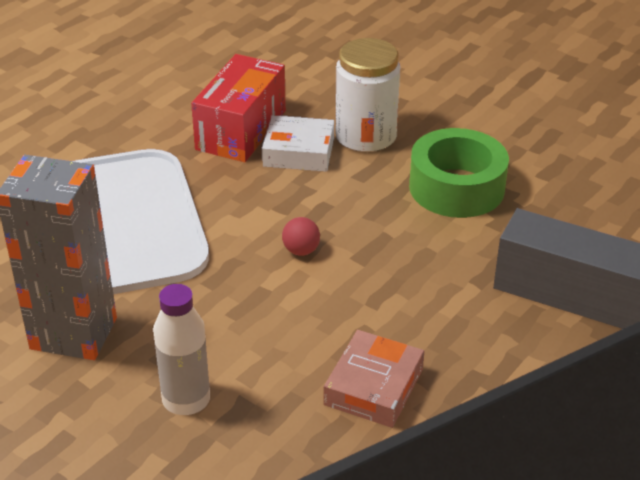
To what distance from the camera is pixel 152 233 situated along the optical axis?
1333mm

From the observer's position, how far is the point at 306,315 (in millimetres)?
1235

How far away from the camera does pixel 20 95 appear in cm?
155.7

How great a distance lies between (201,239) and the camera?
1313 millimetres

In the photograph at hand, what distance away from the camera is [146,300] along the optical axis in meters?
1.252

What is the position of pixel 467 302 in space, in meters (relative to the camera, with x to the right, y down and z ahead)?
(0.158, 0.067, 1.251)

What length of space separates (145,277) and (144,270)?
0.46 inches

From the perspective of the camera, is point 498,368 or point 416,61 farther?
point 416,61

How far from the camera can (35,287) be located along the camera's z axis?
3.716ft

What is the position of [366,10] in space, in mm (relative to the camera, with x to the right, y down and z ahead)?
(69, -341, 1738)

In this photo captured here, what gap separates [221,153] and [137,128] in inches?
5.04

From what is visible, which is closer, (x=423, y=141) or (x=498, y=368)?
(x=498, y=368)

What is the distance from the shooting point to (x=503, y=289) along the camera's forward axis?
126.1cm

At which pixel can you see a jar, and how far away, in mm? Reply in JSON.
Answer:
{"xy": [367, 94], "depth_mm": 1400}

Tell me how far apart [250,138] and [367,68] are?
6.74 inches

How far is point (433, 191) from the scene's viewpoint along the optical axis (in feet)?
4.432

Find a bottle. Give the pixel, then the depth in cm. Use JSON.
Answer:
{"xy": [181, 352], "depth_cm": 107.3}

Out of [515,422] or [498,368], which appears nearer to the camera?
[515,422]

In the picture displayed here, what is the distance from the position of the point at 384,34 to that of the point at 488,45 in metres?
0.149
